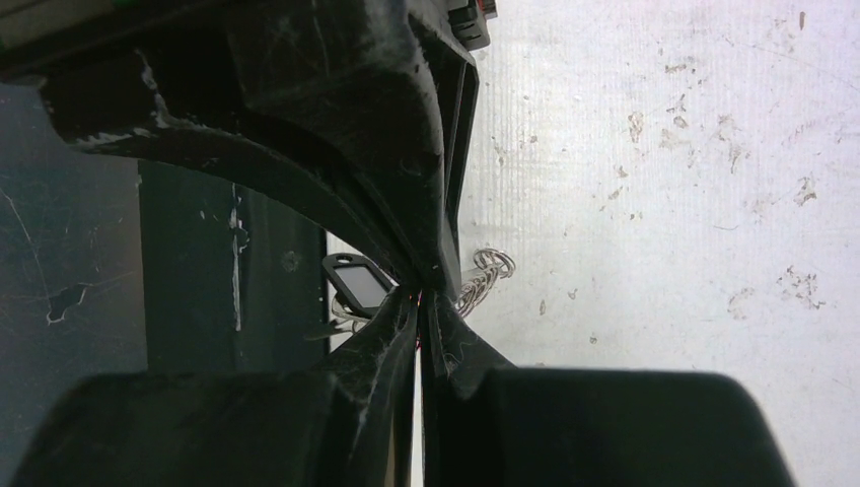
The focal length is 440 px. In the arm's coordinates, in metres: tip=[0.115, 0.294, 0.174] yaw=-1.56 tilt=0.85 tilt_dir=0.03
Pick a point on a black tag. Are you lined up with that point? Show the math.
Black tag: at (357, 281)
Spot straight below the gripper: (427, 262)
Gap right in the picture ≈ -0.025 m
Gap up in the picture ≈ 0.002 m
Picture right, in the arm's axes = (cos(yaw), sin(yaw)) = (cos(-1.56), sin(-1.56)) = (0.011, -1.000)
Picture up, in the arm's axes = (-sin(yaw), cos(yaw)) = (1.000, 0.011)
Move = gap right * picture right + gap up * picture up = -0.025 * (0.011, -1.000) + 0.002 * (1.000, 0.011) = (0.002, 0.025) m
Goal = tip + move = (0.115, 0.294) + (0.002, 0.025) = (0.117, 0.319) m
Length of the move = sqrt(0.002^2 + 0.025^2) = 0.025 m
Lined up (within 0.02 m)? 0.025 >= 0.02, so no
